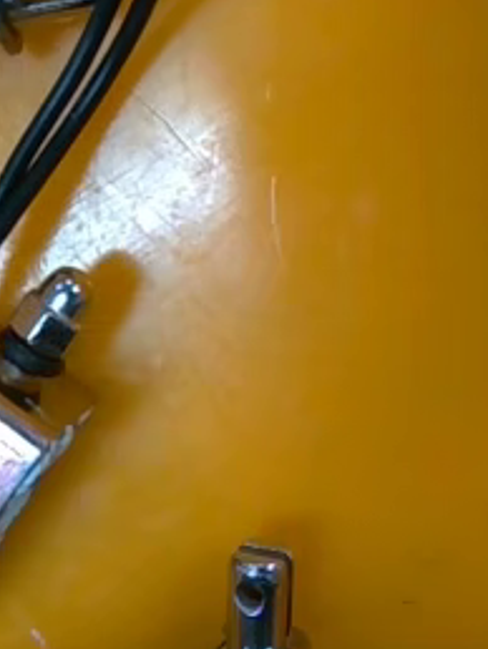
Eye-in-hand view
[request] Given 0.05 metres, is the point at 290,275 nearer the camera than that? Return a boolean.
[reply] False
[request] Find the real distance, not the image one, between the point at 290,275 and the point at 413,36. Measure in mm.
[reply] 23 millimetres
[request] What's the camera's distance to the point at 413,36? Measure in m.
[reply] 0.085 metres
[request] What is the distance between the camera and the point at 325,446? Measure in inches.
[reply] 3.6 inches
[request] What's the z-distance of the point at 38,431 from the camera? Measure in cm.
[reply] 7.7 centimetres
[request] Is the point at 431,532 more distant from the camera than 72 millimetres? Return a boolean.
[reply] True
